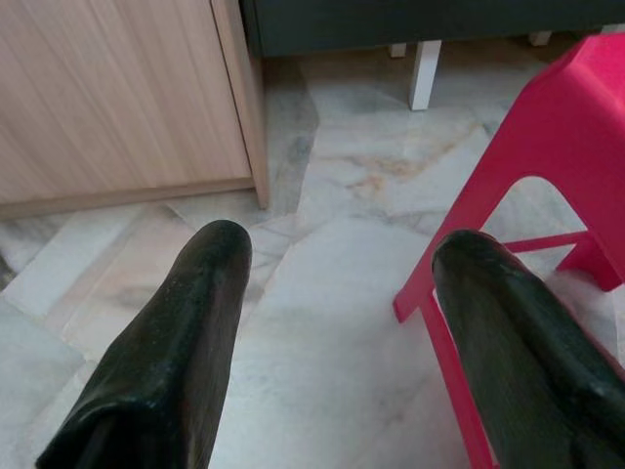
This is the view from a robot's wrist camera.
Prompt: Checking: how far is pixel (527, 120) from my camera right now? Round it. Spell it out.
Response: Twenty-eight centimetres.

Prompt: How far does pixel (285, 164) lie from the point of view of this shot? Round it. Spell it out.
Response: Eighty-three centimetres.

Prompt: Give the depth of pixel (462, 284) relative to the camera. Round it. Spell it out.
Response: Nine centimetres.

